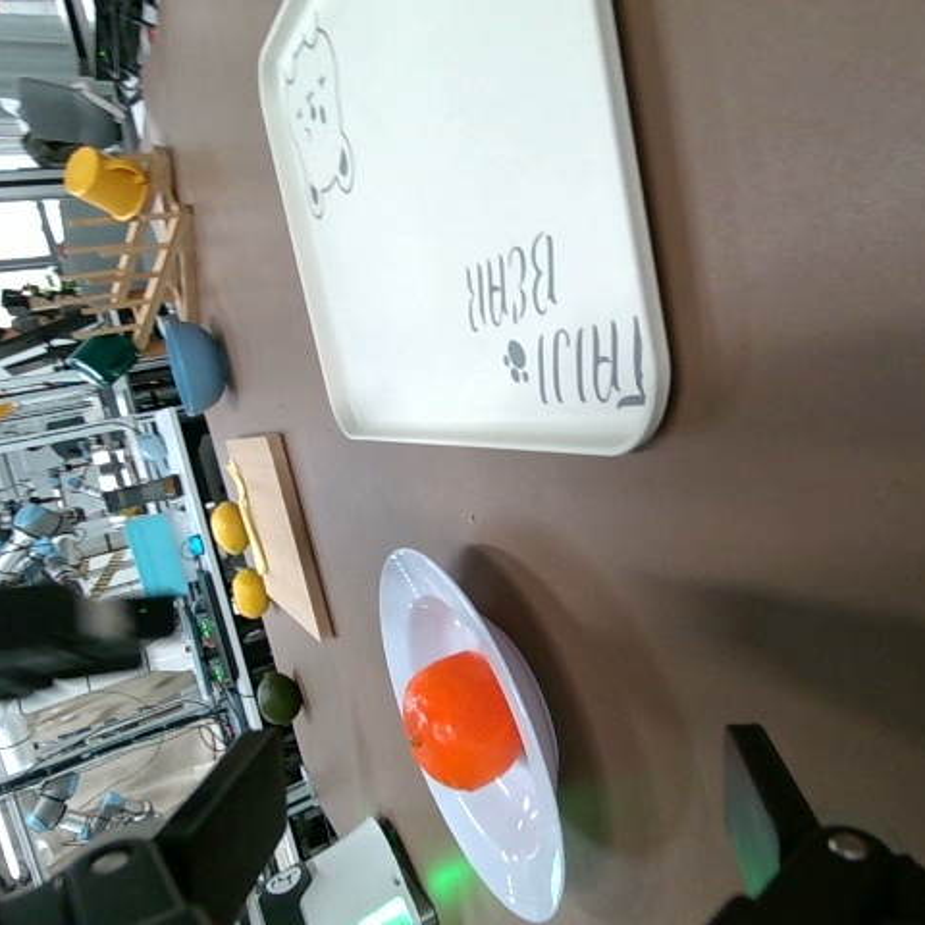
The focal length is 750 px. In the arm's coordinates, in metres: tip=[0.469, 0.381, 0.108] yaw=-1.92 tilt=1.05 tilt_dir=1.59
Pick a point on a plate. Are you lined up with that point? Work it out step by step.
Plate: pixel (505, 827)
Going straight down, the gripper lands at: (832, 586)
Error right in the picture ≈ -0.169 m
Error up in the picture ≈ -0.258 m
Picture right, in the arm's axes = (cos(yaw), sin(yaw)) = (cos(-1.92), sin(-1.92)) = (-0.342, -0.940)
Picture up, in the arm's axes = (-sin(yaw), cos(yaw)) = (0.940, -0.342)
Move = error right * picture right + error up * picture up = -0.169 * (-0.342, -0.940) + (-0.258) * (0.940, -0.342) = (-0.185, 0.247) m
New position = tip + move = (0.469, 0.381) + (-0.185, 0.247) = (0.284, 0.628) m
Length of the move = sqrt((-0.185)^2 + 0.247^2) = 0.309 m
Lined up (within 0.02 m)? 0.309 >= 0.02, so no
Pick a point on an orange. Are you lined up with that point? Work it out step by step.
Orange: pixel (463, 733)
Going straight down, the gripper lands at: (832, 586)
Error right in the picture ≈ -0.166 m
Error up in the picture ≈ -0.168 m
Picture right, in the arm's axes = (cos(yaw), sin(yaw)) = (cos(-1.92), sin(-1.92)) = (-0.342, -0.940)
Picture up, in the arm's axes = (-sin(yaw), cos(yaw)) = (0.940, -0.342)
Move = error right * picture right + error up * picture up = -0.166 * (-0.342, -0.940) + (-0.168) * (0.940, -0.342) = (-0.101, 0.213) m
New position = tip + move = (0.469, 0.381) + (-0.101, 0.213) = (0.368, 0.594) m
Length of the move = sqrt((-0.101)^2 + 0.213^2) = 0.236 m
Lined up (within 0.02 m)? 0.236 >= 0.02, so no
